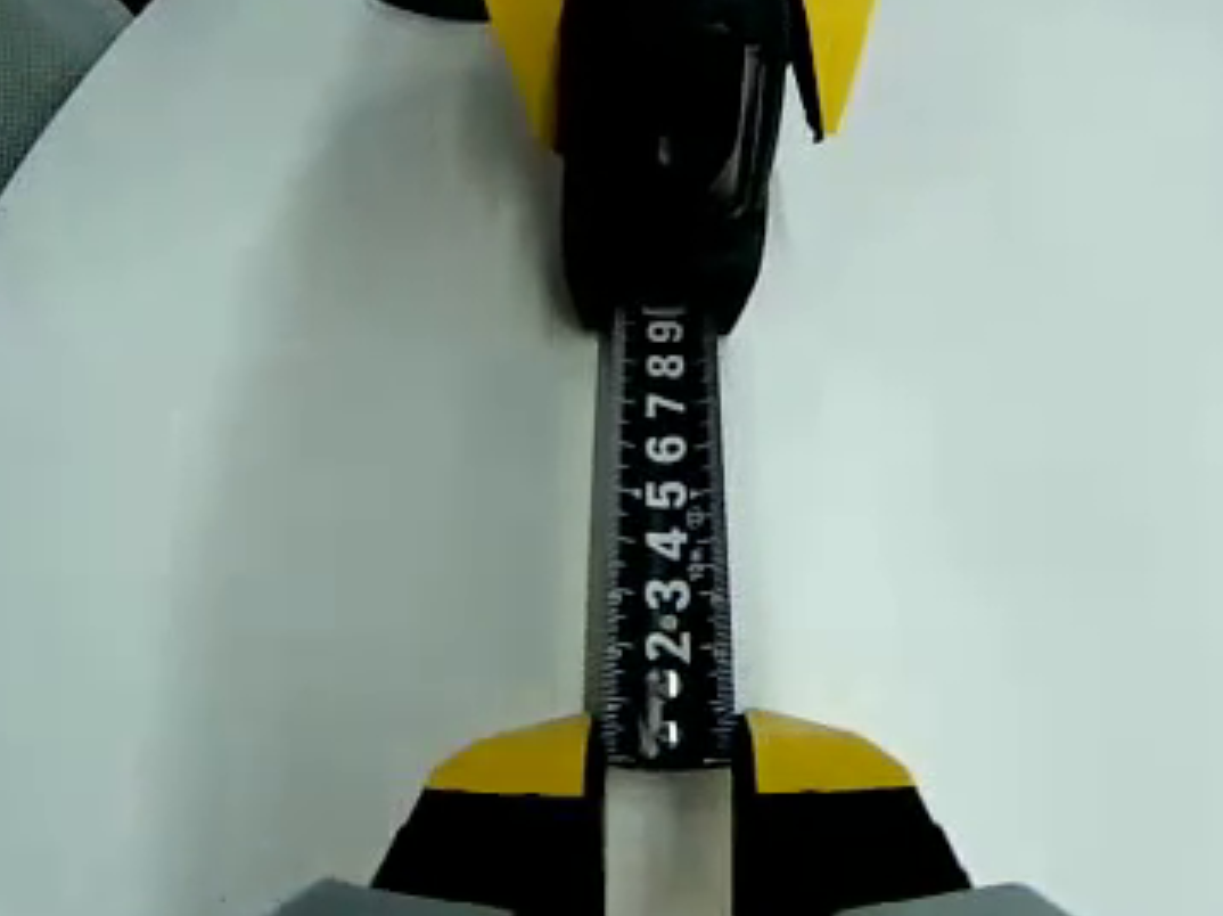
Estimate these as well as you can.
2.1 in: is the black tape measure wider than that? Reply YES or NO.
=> NO
